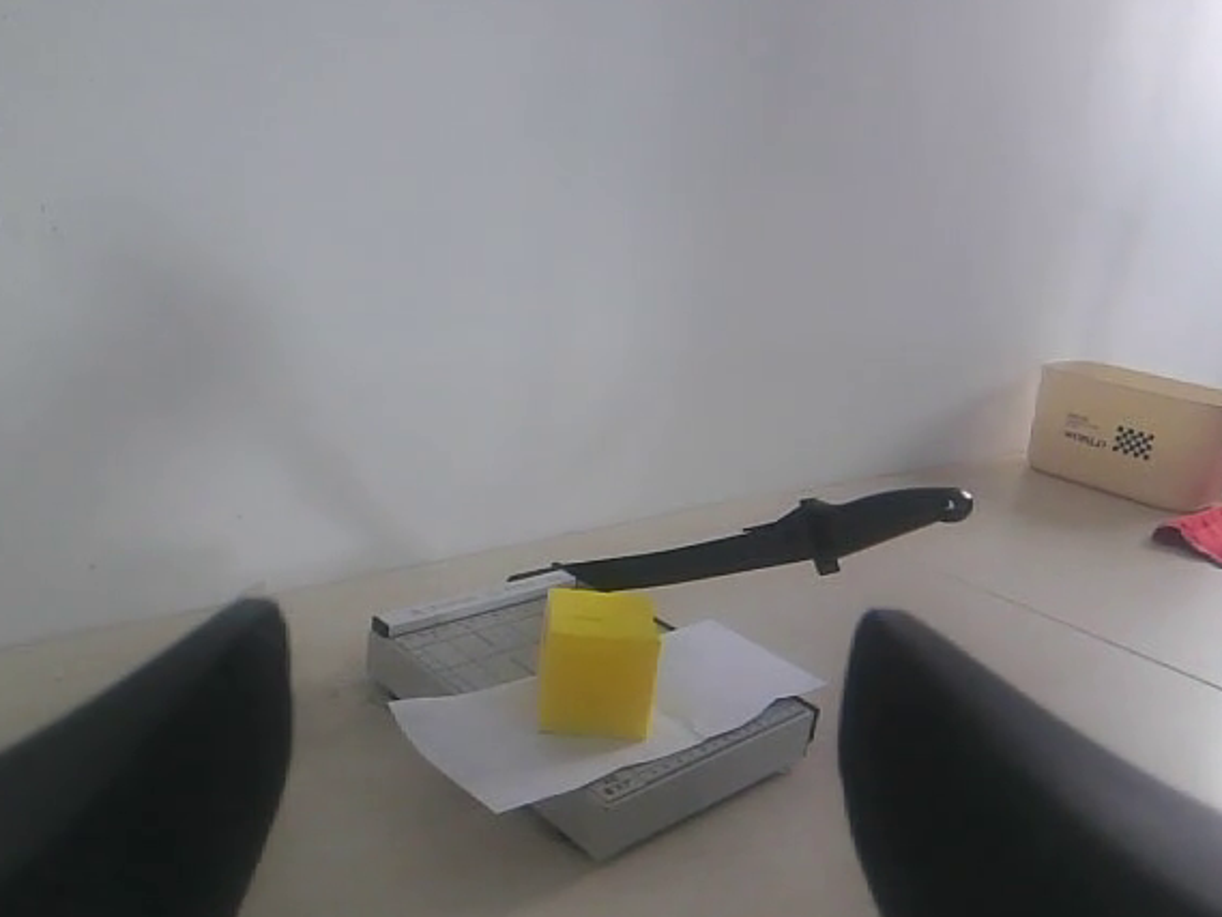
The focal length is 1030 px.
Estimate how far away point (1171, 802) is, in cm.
8.0
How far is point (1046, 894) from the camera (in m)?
0.077
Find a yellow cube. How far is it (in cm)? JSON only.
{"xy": [600, 636], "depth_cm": 56.4}
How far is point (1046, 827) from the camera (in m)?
0.077
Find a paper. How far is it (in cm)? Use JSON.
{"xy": [720, 679], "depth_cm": 65.8}
